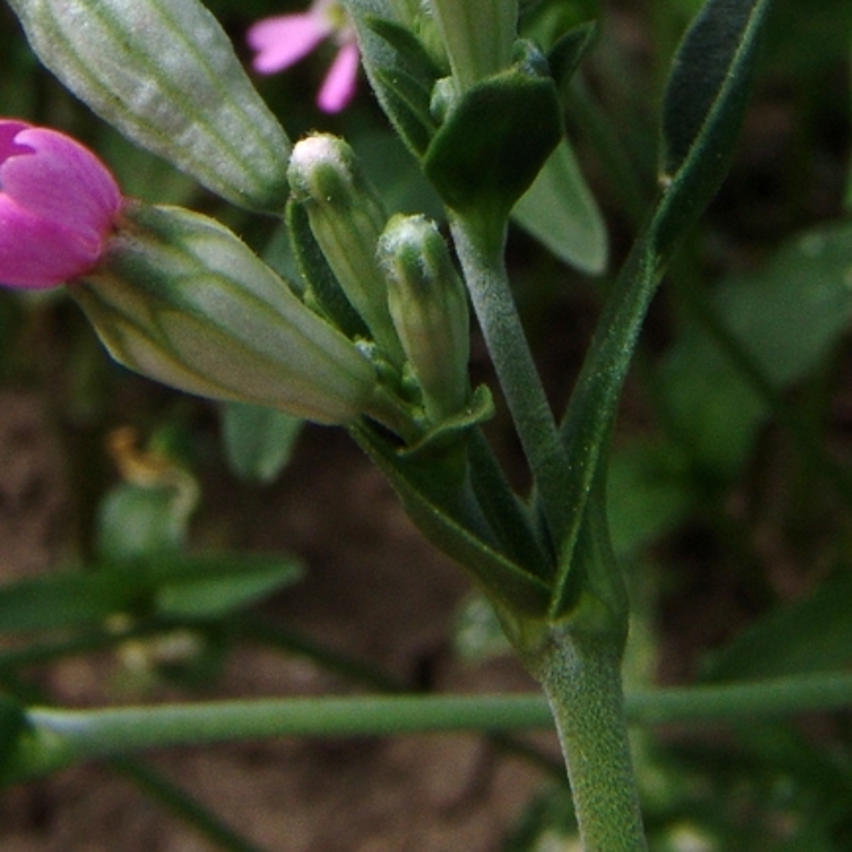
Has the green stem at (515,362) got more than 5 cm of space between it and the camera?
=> Yes
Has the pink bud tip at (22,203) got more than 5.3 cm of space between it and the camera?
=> Yes
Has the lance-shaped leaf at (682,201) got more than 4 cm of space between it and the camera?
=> Yes
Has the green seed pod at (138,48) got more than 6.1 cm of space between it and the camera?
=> Yes
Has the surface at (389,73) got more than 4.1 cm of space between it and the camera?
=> Yes
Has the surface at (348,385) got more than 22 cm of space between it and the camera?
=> No
